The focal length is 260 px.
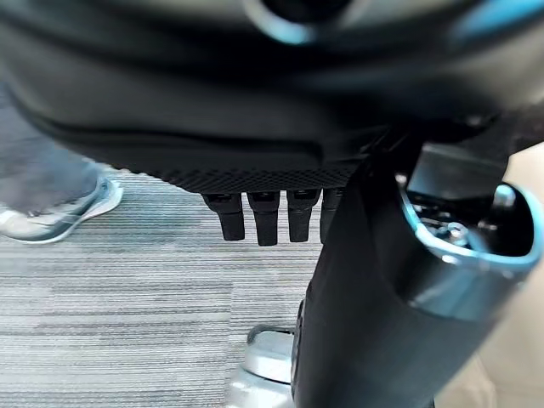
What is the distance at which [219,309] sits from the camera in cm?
56.2

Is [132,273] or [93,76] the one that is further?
[132,273]

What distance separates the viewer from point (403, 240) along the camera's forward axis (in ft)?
0.162

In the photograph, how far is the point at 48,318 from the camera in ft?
1.747

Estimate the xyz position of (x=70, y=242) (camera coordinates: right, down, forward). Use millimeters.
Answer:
(-491, 65, 590)

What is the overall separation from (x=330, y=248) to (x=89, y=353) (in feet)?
2.176

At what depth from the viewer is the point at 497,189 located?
0.180 ft

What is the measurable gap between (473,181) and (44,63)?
8.2 cm

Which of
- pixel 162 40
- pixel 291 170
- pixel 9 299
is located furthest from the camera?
pixel 9 299

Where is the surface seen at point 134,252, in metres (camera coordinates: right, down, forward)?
(-0.345, 0.089, 0.595)

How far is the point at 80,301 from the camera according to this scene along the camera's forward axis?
550mm

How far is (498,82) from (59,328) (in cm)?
74.2

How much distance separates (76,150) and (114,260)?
2.074 ft

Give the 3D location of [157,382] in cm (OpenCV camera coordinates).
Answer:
(-25.2, 33.3, 51.1)

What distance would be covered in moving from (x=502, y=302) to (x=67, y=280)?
738 mm

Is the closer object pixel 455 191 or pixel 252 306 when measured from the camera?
pixel 455 191

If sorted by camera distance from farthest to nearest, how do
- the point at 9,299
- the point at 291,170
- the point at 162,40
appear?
the point at 9,299 > the point at 291,170 > the point at 162,40

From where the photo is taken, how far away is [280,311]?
56.6 cm

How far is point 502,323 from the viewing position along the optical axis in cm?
33.6

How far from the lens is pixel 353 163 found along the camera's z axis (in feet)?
0.222

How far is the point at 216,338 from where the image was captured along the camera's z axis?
1.771 feet

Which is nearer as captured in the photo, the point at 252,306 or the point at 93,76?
the point at 93,76

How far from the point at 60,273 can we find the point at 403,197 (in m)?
0.740
